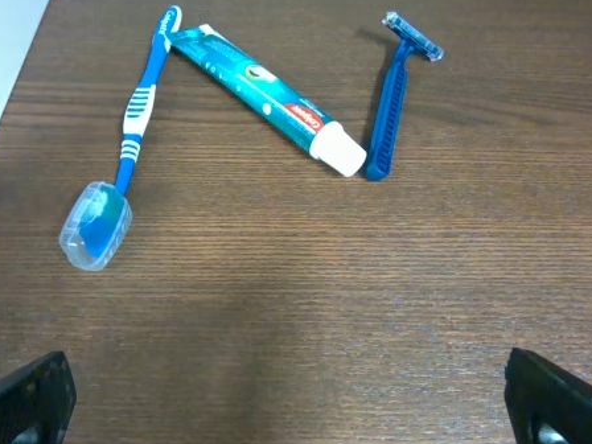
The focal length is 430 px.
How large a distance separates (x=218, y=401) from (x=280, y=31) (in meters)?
0.233

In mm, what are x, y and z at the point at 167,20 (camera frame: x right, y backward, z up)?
(-84, -273, 131)

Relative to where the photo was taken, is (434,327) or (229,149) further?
(229,149)

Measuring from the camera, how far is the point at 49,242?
0.200m

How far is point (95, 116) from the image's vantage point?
0.786 feet

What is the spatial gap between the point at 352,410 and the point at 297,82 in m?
0.186

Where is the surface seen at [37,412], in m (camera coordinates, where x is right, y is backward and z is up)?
(-0.050, -0.080, -0.037)

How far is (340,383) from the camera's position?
17.8 centimetres

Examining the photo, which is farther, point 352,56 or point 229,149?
point 352,56

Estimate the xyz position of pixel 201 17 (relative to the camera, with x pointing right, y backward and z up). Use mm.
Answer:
(-65, -290, 140)

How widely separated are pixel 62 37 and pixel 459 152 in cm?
25.9

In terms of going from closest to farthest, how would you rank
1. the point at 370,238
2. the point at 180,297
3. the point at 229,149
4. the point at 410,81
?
the point at 180,297, the point at 370,238, the point at 229,149, the point at 410,81

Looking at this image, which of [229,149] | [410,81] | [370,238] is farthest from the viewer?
[410,81]

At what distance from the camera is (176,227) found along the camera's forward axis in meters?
0.209

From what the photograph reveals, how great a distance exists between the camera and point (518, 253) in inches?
8.45

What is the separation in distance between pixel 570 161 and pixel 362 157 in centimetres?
12.5

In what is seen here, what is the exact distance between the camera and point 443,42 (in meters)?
0.292

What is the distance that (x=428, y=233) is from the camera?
0.217m

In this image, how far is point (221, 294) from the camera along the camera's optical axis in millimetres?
194

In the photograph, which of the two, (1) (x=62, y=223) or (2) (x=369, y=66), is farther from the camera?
(2) (x=369, y=66)

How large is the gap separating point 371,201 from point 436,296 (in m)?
0.057

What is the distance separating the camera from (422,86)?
26.9cm

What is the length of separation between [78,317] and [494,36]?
0.311 metres
